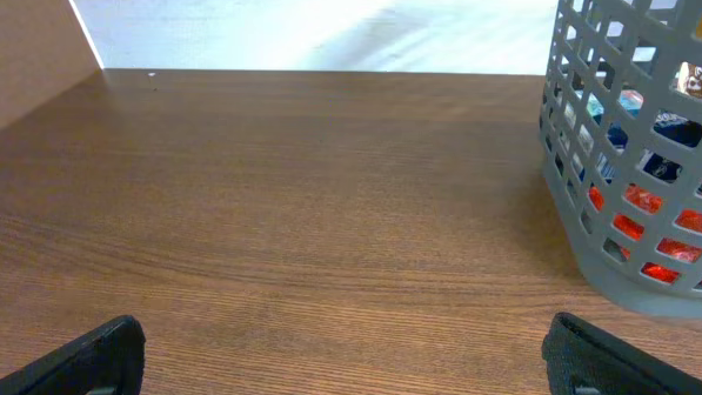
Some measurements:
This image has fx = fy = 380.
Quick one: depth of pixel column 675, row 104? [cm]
17.1cm.
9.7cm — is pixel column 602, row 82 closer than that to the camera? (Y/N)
N.
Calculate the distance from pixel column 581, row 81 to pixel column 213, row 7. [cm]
53.0cm.
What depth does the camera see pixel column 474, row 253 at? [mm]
309mm.
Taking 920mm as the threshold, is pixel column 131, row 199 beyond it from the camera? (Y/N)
N.
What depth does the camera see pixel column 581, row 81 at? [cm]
27.5cm.
